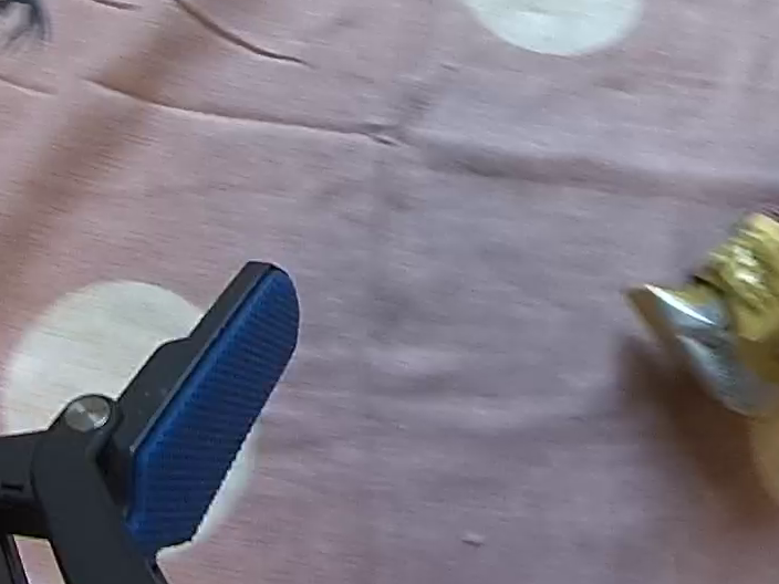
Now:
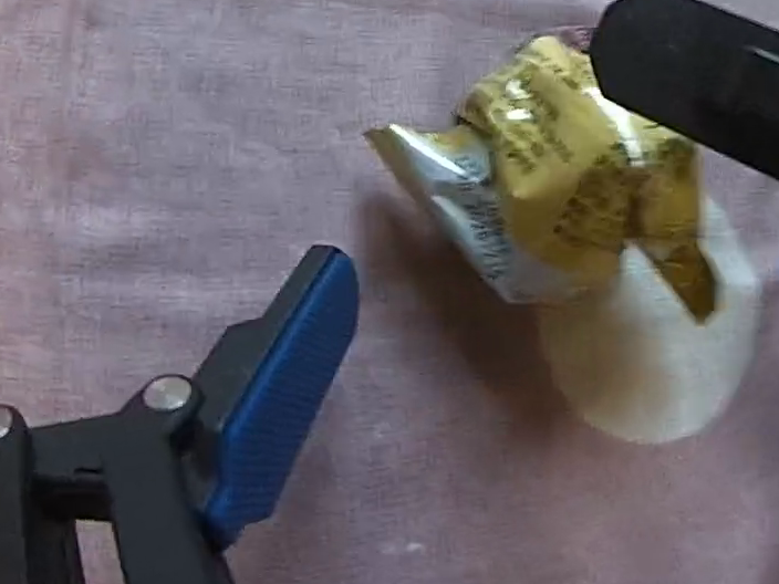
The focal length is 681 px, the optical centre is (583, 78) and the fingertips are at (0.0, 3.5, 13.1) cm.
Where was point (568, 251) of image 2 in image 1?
out of view
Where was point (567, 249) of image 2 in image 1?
out of view
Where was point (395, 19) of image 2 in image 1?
[638, 203]
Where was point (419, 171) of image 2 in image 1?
[670, 320]
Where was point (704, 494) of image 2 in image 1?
out of view
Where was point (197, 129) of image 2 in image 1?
[488, 289]
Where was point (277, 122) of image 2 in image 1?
[551, 283]
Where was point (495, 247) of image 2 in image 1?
[730, 374]
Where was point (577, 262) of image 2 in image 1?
out of view
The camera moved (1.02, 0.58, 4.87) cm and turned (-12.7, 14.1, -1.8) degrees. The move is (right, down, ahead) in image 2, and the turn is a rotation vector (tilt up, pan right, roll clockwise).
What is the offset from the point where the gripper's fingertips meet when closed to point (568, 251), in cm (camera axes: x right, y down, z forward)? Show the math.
Same point in image 1: out of view, so can't triangulate
Depth ≈ 11.6 cm
Right of the camera = (x − centre x) × depth / focal length = (568 − 583) × 11.6 / 681 = -0.3 cm
Down from the camera = (y − centre y) × depth / focal length = (251 − 78) × 11.6 / 681 = 2.9 cm
Offset = (right, down, depth) − fingertips = (-0.3, 2.9, 11.6) − (0.0, 3.5, 13.1) = (-0.3, -0.6, -1.5) cm
Between the fingers? yes
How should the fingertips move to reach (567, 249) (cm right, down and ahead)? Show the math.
Same point in image 1: out of view, so can't triangulate
Depth ≈ 11.6 cm
Right of the camera = (x − centre x) × depth / focal length = (567 − 583) × 11.6 / 681 = -0.3 cm
Down from the camera = (y − centre y) × depth / focal length = (249 − 78) × 11.6 / 681 = 2.9 cm
Offset = (right, down, depth) − fingertips = (-0.3, 2.9, 11.6) − (0.0, 3.5, 13.1) = (-0.3, -0.6, -1.5) cm
Between the fingers? yes
